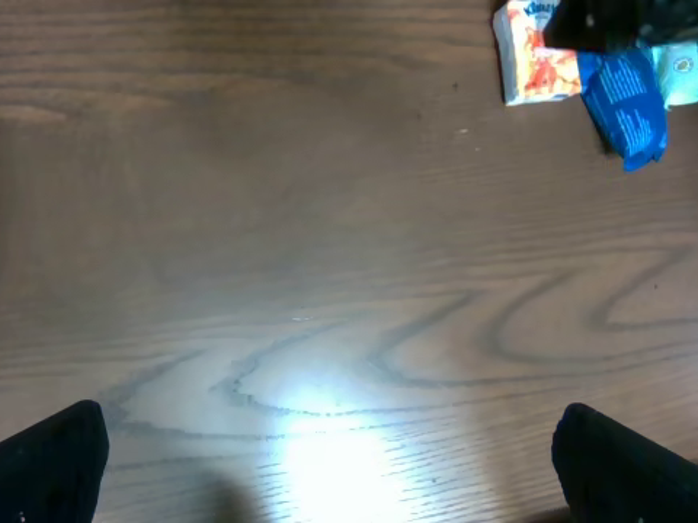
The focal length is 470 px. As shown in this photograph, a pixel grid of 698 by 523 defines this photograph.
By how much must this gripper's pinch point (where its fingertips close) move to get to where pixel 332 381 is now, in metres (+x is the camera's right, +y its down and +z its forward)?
(-0.008, 0.059, 0.272)

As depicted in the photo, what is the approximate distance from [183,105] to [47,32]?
10.4 centimetres

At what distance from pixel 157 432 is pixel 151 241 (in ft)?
0.462

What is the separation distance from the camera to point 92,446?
0.293ft

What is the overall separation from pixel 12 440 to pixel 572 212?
1.363ft

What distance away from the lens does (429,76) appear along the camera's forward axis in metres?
0.374

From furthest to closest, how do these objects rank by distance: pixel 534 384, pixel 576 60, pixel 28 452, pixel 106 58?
pixel 534 384 → pixel 576 60 → pixel 106 58 → pixel 28 452

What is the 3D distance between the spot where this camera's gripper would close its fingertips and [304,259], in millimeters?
268

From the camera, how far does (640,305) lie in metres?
0.420

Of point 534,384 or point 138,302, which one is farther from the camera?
point 534,384

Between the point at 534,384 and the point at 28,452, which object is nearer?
the point at 28,452

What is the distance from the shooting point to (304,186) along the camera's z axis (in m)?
0.357

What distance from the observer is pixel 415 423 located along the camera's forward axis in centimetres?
38.2

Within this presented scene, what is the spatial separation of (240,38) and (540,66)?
0.743 feet

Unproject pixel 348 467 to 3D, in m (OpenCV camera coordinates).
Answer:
(-0.001, 0.162, 0.372)

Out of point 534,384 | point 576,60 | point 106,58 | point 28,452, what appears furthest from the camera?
point 534,384

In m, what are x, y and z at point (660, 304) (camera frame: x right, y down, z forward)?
(0.273, 0.038, 0.424)

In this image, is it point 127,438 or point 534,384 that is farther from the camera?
point 534,384

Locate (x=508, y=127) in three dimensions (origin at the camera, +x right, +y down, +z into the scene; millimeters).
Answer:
(129, -109, 389)

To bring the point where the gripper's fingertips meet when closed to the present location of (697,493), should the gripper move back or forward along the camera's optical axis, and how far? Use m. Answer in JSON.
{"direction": "back", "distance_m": 0.032}

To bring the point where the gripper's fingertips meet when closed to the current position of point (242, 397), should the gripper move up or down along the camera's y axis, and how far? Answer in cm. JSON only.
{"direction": "down", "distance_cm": 6.9}

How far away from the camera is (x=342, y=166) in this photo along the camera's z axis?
0.362m

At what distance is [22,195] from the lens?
317 millimetres

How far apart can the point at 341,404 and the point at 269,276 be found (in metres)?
0.115

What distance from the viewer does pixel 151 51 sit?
33.2 centimetres

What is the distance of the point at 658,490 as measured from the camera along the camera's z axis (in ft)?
0.225

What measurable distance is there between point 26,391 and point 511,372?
371 mm
